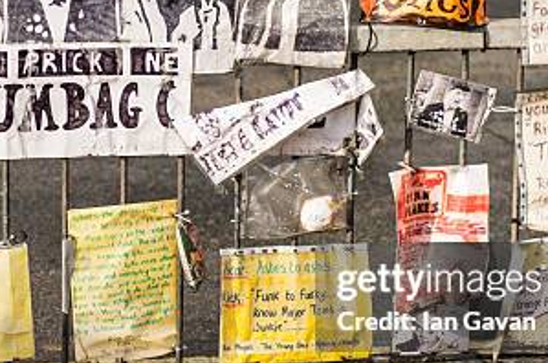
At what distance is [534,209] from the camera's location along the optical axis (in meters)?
6.72

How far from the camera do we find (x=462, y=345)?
6781 millimetres

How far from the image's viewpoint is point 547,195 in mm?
6701

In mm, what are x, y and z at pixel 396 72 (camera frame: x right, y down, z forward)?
(665, -591, 11131)

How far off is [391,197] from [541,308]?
2.53 metres

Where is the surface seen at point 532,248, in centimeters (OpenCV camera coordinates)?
(85, 22, 676)

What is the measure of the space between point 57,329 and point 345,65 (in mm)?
1851

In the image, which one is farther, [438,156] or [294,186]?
[438,156]

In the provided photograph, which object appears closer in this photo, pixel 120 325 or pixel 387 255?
pixel 120 325

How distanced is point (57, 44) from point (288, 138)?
0.81 metres

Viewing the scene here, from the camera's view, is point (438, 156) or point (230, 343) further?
point (438, 156)

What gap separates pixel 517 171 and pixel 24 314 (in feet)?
5.47

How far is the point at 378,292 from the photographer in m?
7.15

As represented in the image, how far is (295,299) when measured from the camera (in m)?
6.60

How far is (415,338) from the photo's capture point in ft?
22.1

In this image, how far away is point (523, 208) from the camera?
6.72 m

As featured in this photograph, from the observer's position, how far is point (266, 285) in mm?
6574

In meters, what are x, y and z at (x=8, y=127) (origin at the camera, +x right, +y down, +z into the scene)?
(-0.81, -0.16, 6.21)

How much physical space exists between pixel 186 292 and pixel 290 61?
1.89m

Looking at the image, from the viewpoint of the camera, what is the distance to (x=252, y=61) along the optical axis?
21.0 feet

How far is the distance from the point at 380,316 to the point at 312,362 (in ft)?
1.36
